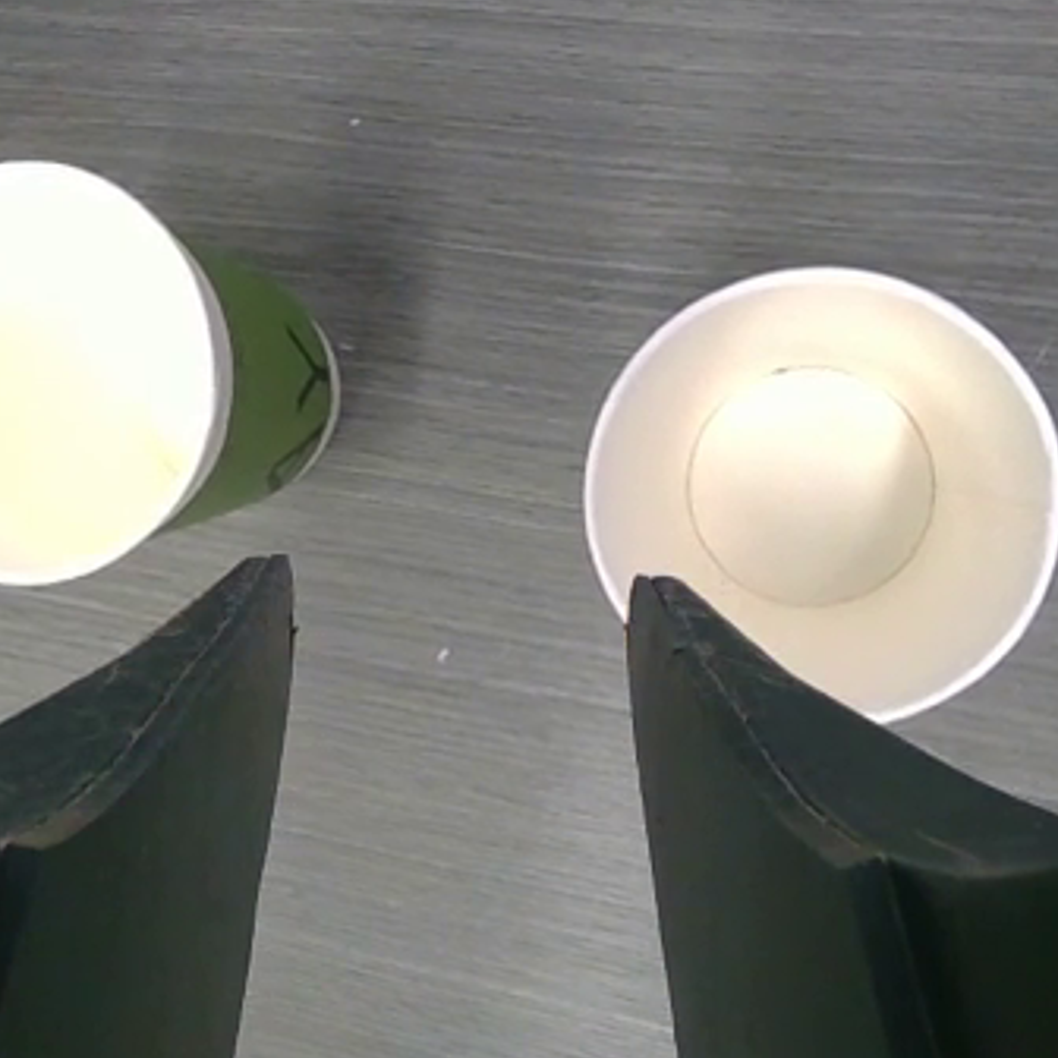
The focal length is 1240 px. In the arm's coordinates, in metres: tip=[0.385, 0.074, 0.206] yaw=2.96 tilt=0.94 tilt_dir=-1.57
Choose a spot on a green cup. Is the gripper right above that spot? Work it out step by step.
Green cup: pixel (70, 382)
Going straight down, the gripper lands at: (583, 564)
Offset right in the picture ≈ -0.108 m
Offset up in the picture ≈ 0.037 m
Picture right, in the arm's axes = (cos(yaw), sin(yaw)) = (cos(2.96), sin(2.96)) = (-0.984, 0.181)
Picture up, in the arm's axes = (-sin(yaw), cos(yaw)) = (-0.181, -0.984)
Move = offset right · picture right + offset up · picture up = -0.108 · (-0.984, 0.181) + 0.037 · (-0.181, -0.984) = (0.100, -0.056) m
New position = tip + move = (0.385, 0.074) + (0.100, -0.056) = (0.485, 0.018) m
Distance to move = √(0.100² + (-0.056)²) = 0.115 m
Lined up (within 0.02 m)? 0.115 ≥ 0.02, so no
